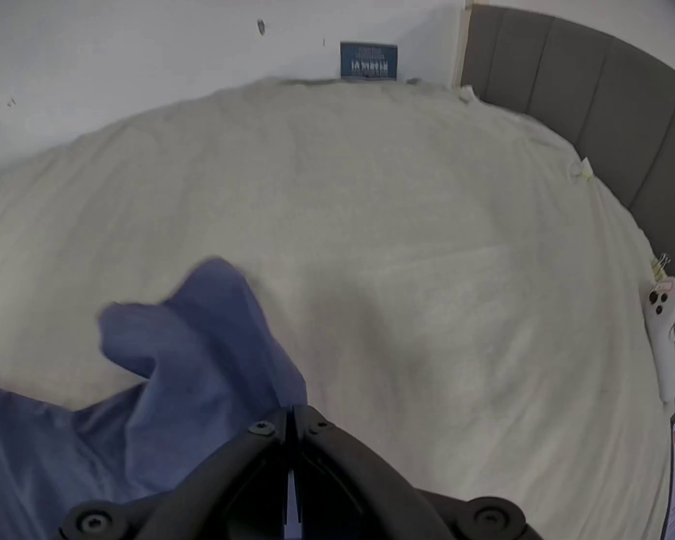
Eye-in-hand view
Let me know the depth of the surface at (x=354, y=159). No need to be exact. About 303mm
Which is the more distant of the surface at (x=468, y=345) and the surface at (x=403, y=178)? The surface at (x=403, y=178)
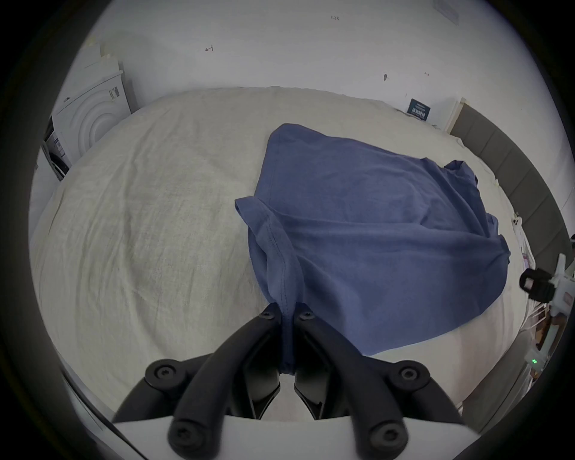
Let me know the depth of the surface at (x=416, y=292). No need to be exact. About 151mm
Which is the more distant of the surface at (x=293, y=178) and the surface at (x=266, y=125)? The surface at (x=266, y=125)
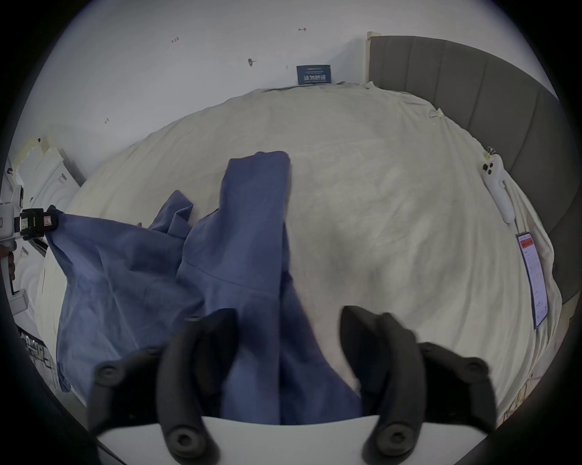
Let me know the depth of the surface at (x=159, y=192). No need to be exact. About 234mm
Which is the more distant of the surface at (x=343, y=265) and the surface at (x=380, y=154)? The surface at (x=380, y=154)
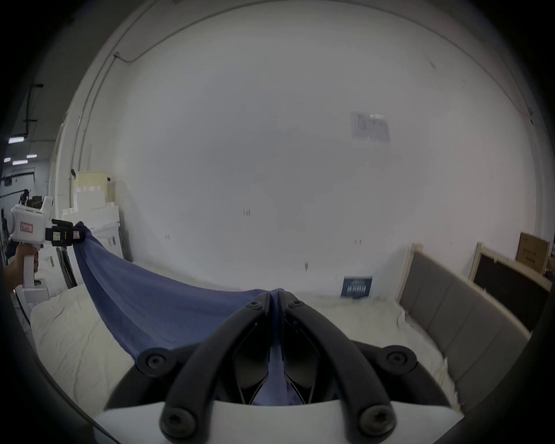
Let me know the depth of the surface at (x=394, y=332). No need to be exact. About 464mm
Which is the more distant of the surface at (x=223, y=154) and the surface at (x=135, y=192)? The surface at (x=135, y=192)
